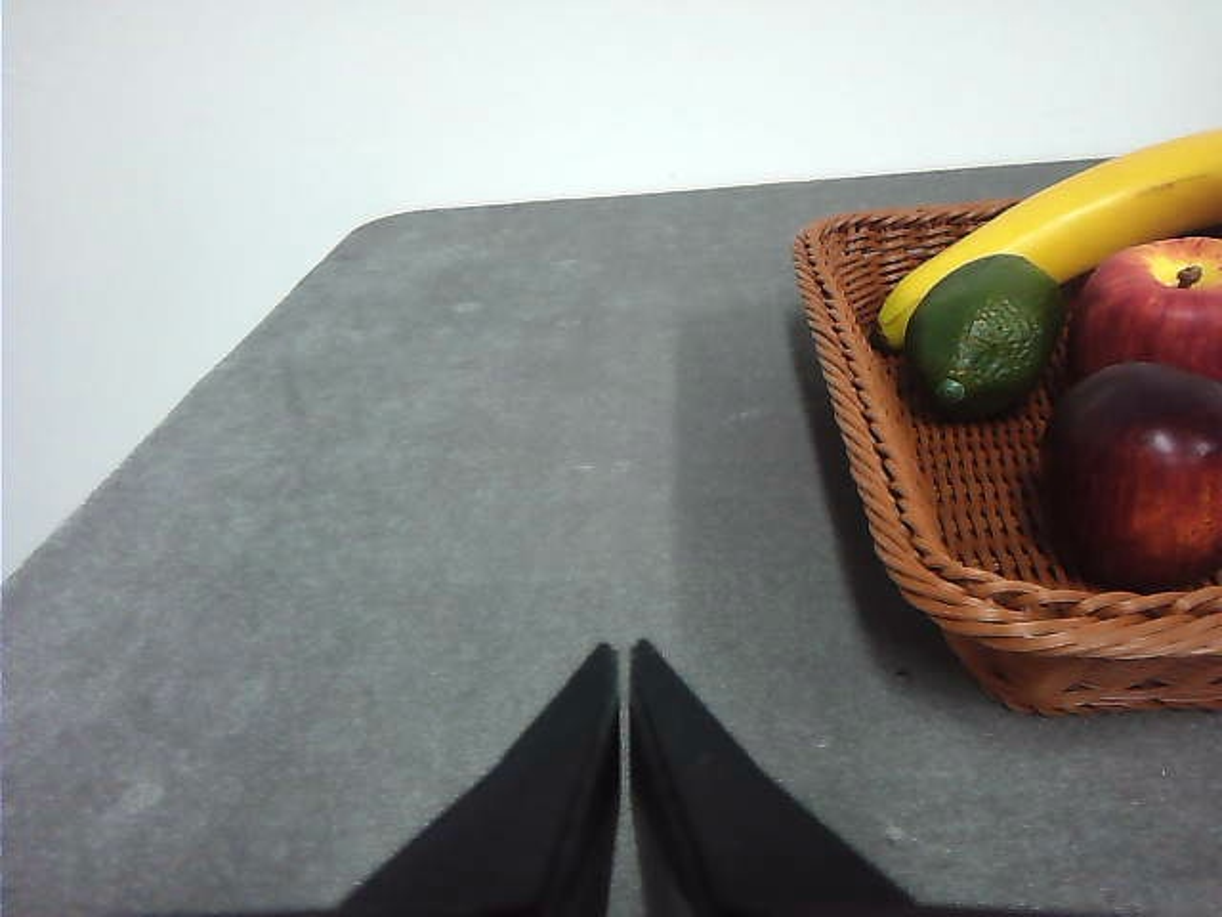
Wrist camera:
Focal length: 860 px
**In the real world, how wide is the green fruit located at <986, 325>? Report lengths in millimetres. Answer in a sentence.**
The width of the green fruit located at <986, 325> is 65 millimetres.

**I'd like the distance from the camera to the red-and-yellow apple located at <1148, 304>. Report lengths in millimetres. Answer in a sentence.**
Along the camera's viewing axis, the red-and-yellow apple located at <1148, 304> is 301 millimetres out.

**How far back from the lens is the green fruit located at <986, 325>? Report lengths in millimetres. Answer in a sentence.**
In this image, the depth of the green fruit located at <986, 325> is roughly 331 millimetres.

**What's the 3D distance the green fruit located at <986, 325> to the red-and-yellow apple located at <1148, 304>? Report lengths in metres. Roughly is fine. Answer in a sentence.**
Taking depth into account, the green fruit located at <986, 325> and the red-and-yellow apple located at <1148, 304> are 0.05 metres apart.

